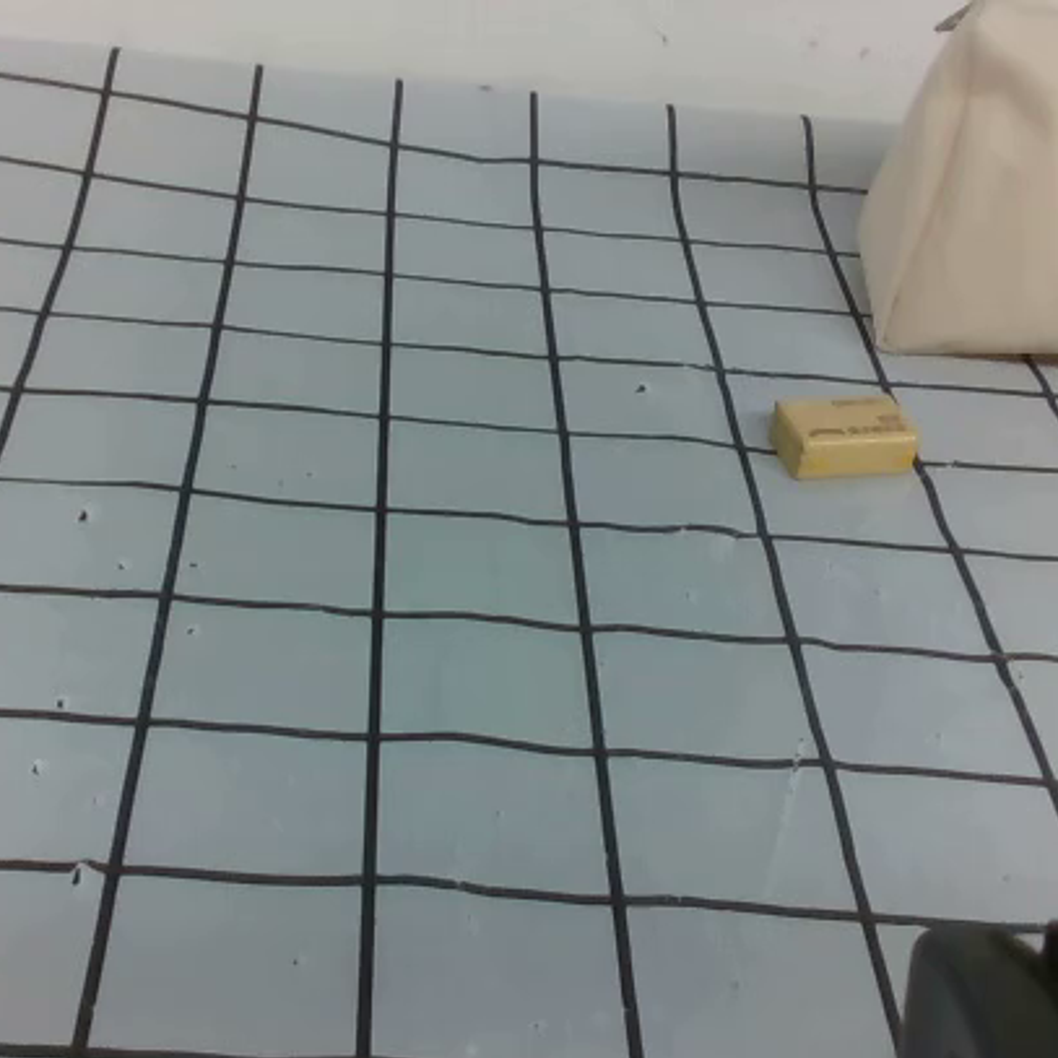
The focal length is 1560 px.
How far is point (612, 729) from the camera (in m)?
0.34
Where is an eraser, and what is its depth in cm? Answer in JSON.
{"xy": [820, 435], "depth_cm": 41.0}
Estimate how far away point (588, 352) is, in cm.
45.1
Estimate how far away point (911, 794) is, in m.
0.33
